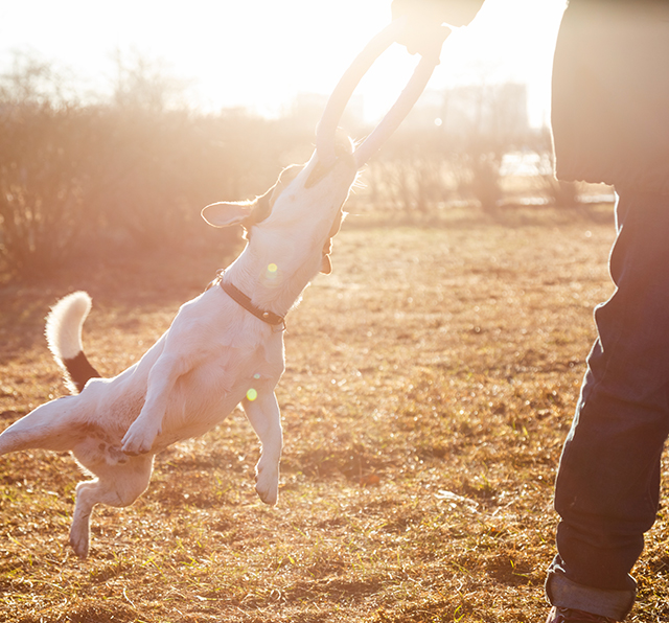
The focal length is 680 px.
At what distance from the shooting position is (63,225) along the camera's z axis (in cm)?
948

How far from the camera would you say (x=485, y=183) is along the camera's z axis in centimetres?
1798

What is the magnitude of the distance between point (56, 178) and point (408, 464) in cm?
711

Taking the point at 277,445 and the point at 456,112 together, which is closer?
the point at 277,445

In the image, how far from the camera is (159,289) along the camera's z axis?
9.01 m

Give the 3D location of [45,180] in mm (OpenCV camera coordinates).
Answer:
(-3768, -1710, 8922)

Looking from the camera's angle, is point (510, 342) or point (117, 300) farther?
point (117, 300)

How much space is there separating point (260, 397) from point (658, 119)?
5.81 feet

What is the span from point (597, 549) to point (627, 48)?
53.3 inches

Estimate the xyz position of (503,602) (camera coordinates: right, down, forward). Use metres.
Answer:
(0.60, 1.04, 2.45)

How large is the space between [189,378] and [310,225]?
2.49ft

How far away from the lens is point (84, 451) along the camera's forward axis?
2.95 meters

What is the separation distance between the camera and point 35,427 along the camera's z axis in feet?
9.37

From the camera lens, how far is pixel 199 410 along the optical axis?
2.65 metres

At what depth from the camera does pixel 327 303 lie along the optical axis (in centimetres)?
816

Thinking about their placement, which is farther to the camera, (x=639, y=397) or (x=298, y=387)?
(x=298, y=387)

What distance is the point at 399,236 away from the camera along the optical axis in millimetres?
14164

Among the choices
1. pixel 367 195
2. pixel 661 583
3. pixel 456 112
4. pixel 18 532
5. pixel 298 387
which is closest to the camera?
pixel 661 583

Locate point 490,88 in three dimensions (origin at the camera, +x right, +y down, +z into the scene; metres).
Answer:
(7.05, -10.06, 30.86)

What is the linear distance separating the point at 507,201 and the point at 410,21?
1795cm

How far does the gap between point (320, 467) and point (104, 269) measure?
7190mm

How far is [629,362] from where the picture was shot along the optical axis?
6.05ft

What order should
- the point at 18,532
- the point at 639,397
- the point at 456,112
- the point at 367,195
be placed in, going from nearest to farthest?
1. the point at 639,397
2. the point at 18,532
3. the point at 367,195
4. the point at 456,112
